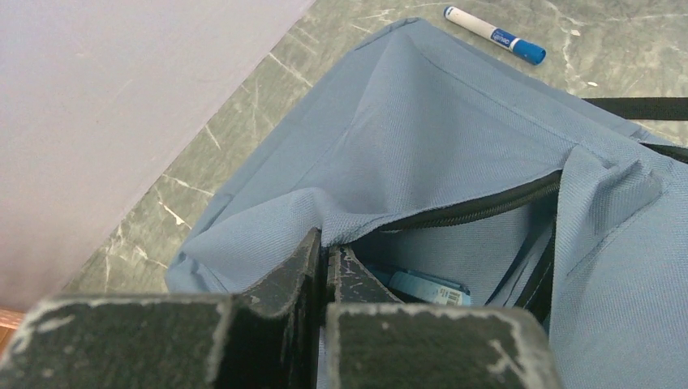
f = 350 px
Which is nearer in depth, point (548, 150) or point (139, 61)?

Point (548, 150).

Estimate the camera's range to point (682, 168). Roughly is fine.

181 mm.

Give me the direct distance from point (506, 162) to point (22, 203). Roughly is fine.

494 mm.

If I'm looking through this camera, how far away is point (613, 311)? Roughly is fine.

177 mm.

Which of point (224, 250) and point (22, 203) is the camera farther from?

Point (22, 203).

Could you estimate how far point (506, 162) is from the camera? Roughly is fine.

185 mm.

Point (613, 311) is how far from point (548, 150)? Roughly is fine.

89 mm.

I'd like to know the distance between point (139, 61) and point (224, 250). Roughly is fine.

347 mm.

